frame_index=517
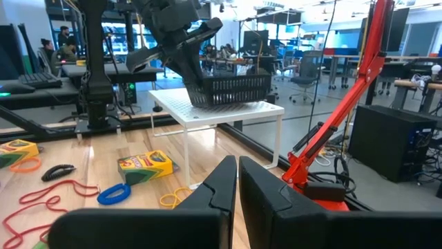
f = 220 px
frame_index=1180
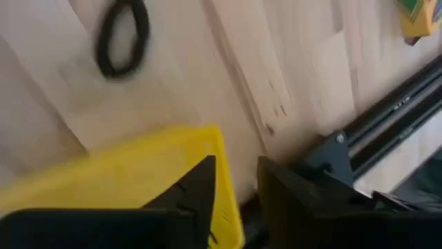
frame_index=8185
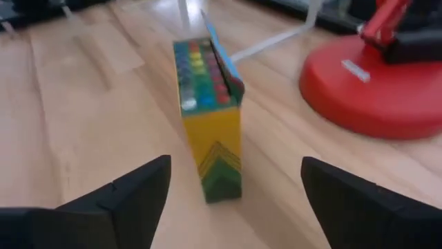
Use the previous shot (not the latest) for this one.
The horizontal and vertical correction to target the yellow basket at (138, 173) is 8.0 centimeters left and 4.7 centimeters down.
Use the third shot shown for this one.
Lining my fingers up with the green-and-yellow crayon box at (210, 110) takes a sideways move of 1.5 centimeters left.
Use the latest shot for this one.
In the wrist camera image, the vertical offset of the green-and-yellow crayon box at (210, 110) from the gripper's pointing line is 2.7 centimeters up.
